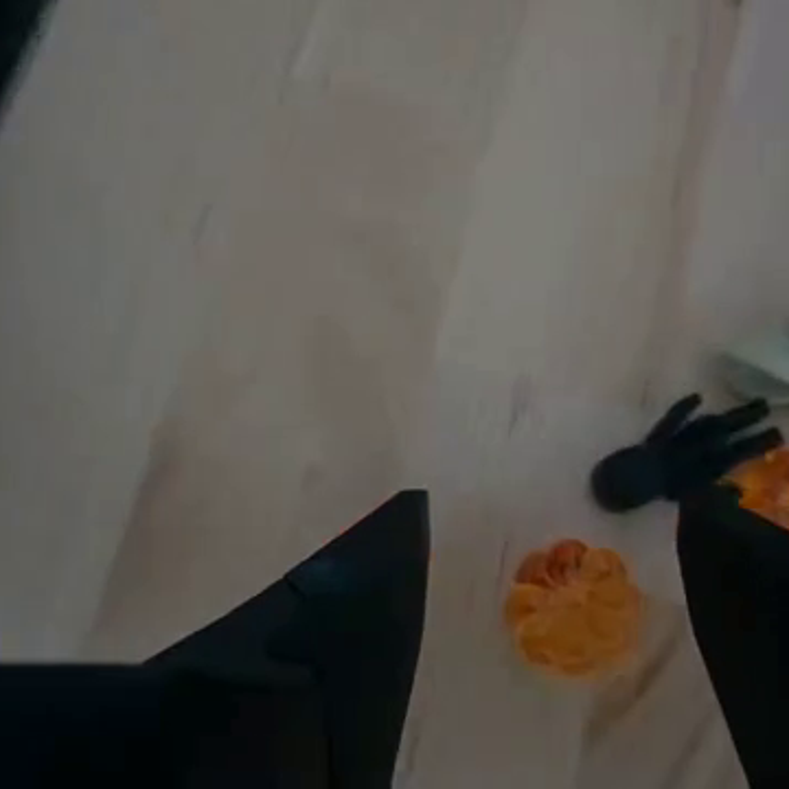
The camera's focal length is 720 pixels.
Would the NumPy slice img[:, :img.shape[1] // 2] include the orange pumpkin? no
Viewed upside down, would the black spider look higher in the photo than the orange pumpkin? no
